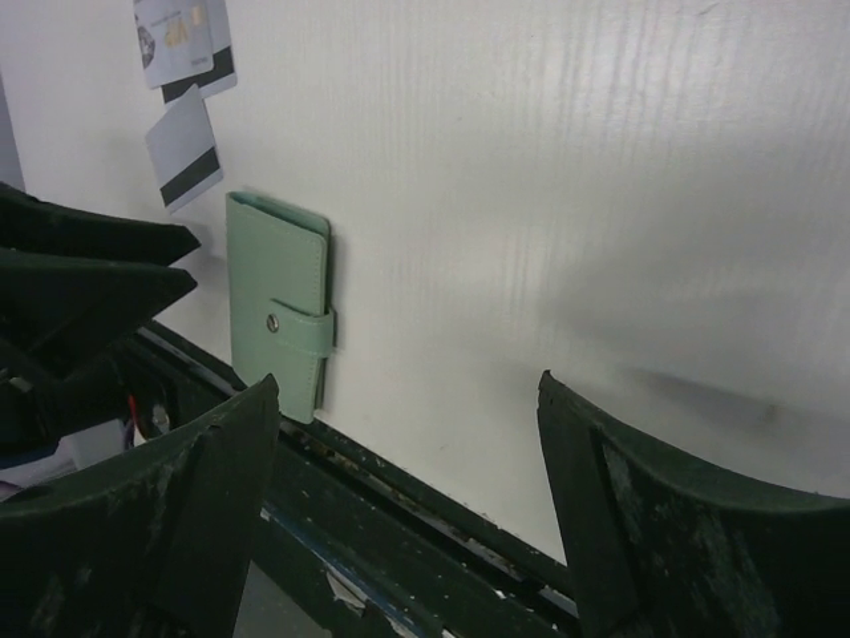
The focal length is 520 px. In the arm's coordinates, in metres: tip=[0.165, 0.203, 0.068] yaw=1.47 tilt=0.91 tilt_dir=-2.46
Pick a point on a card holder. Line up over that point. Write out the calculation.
Card holder: pixel (279, 242)
Where the gripper would land: (514, 344)
Error right in the image ≈ -0.123 m
Error up in the image ≈ 0.029 m
Image right, in the arm's axes = (cos(yaw), sin(yaw)) = (cos(1.47), sin(1.47)) = (0.101, 0.995)
Image up, in the arm's axes = (-sin(yaw), cos(yaw)) = (-0.995, 0.101)
Move = error right * image right + error up * image up = -0.123 * (0.101, 0.995) + 0.029 * (-0.995, 0.101) = (-0.041, -0.119) m
New position = tip + move = (0.165, 0.203) + (-0.041, -0.119) = (0.124, 0.084) m
Length of the move = sqrt((-0.041)^2 + (-0.119)^2) = 0.126 m
Already lined up (within 0.02 m)? 0.126 >= 0.02, so no
